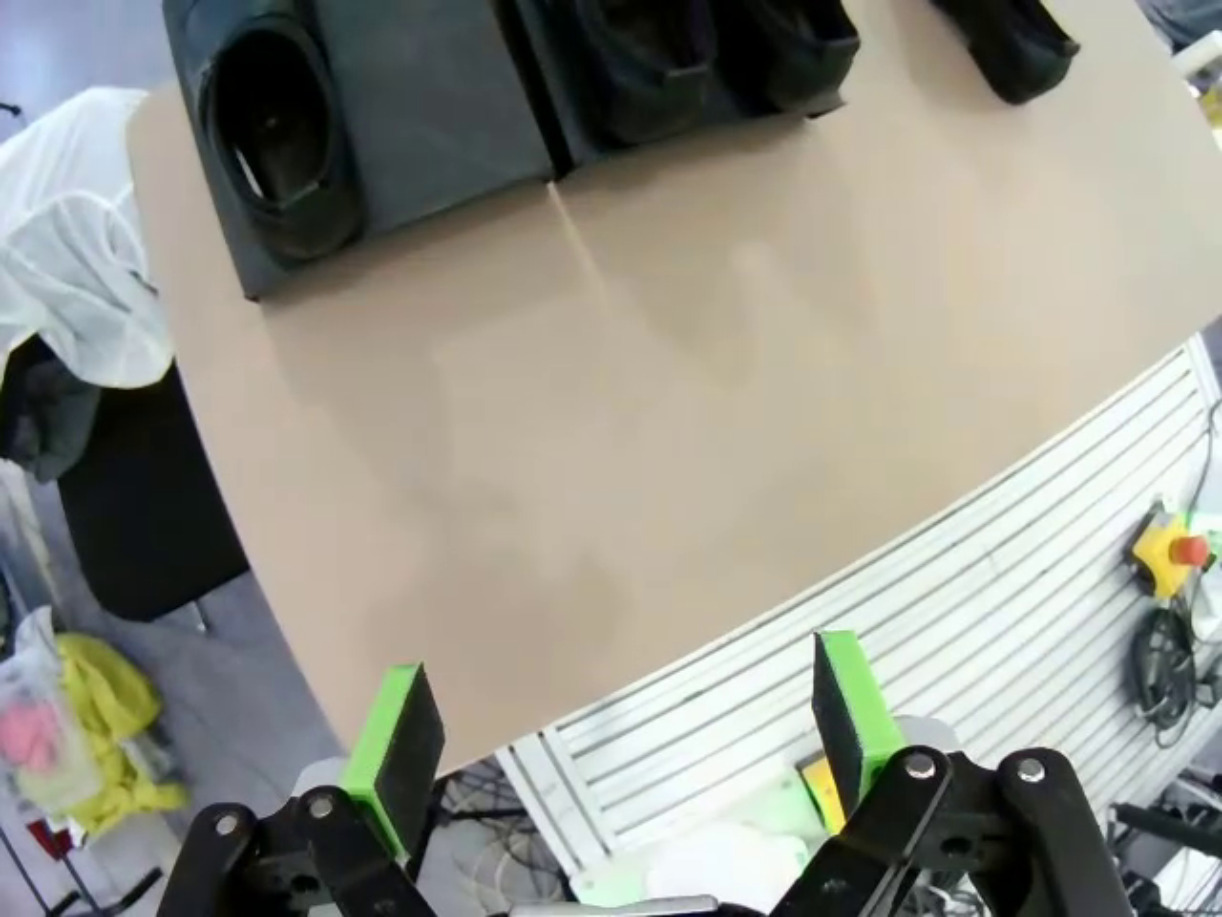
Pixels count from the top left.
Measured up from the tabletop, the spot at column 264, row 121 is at 0.106 m.
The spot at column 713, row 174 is 0.000 m above the tabletop.
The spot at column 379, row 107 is 0.080 m above the tabletop.
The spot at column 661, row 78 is 0.152 m above the tabletop.
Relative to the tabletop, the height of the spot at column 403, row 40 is 0.090 m.
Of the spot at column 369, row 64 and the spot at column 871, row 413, the spot at column 369, row 64 is higher.
